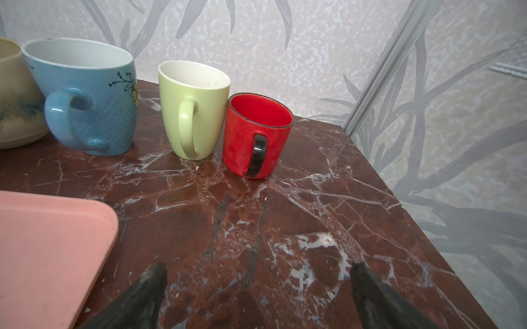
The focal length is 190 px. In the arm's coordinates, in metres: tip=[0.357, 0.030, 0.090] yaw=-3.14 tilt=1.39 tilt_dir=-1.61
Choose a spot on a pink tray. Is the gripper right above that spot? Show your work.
Pink tray: pixel (57, 233)
Going straight down, the gripper lands at: (230, 324)
Offset right in the image ≈ -0.152 m
Offset up in the image ≈ 0.048 m
Image right, in the arm's axes = (cos(yaw), sin(yaw)) = (cos(-3.14), sin(-3.14)) = (-1.000, -0.002)
Image up, in the arm's axes = (-sin(yaw), cos(yaw)) = (0.002, -1.000)
Move = offset right × image right + offset up × image up = -0.152 × (-1.000, -0.002) + 0.048 × (0.002, -1.000) = (0.152, -0.048) m
Goal = tip + move = (0.357, 0.030) + (0.152, -0.048) = (0.509, -0.018) m
Distance to move = √(0.152² + (-0.048)²) = 0.159 m
Lined up (within 0.02 m)? 0.159 ≥ 0.02, so no
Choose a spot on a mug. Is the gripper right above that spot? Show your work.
Mug: pixel (83, 72)
Going straight down, the gripper lands at: (230, 324)
Offset right in the image ≈ -0.158 m
Offset up in the image ≈ 0.130 m
Image right, in the arm's axes = (cos(yaw), sin(yaw)) = (cos(-3.14), sin(-3.14)) = (-1.000, -0.002)
Image up, in the arm's axes = (-sin(yaw), cos(yaw)) = (0.002, -1.000)
Move = offset right × image right + offset up × image up = -0.158 × (-1.000, -0.002) + 0.130 × (0.002, -1.000) = (0.158, -0.130) m
Goal = tip + move = (0.357, 0.030) + (0.158, -0.130) = (0.515, -0.100) m
Distance to move = √(0.158² + (-0.130)²) = 0.205 m
Lined up (within 0.02 m)? 0.205 ≥ 0.02, so no
